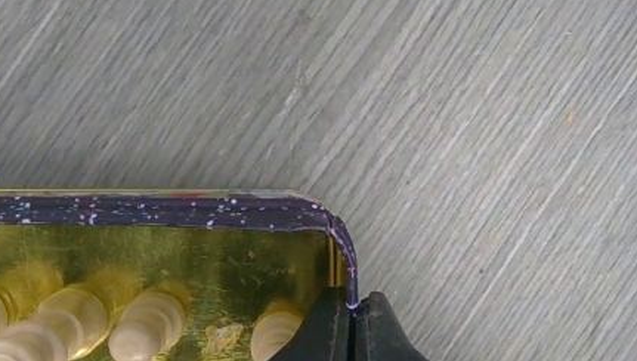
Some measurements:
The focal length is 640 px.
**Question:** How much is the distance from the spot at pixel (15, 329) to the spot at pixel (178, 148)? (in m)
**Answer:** Approximately 0.066 m

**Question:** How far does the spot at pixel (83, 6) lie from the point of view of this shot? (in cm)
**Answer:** Approximately 19.5 cm

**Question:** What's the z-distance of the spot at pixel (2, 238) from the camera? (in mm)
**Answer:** Approximately 194 mm

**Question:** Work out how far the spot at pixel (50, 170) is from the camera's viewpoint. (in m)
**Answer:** Approximately 0.193 m

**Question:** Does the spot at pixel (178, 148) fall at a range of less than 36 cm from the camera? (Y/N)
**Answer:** Y

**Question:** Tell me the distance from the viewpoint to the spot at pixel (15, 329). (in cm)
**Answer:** Approximately 17.2 cm

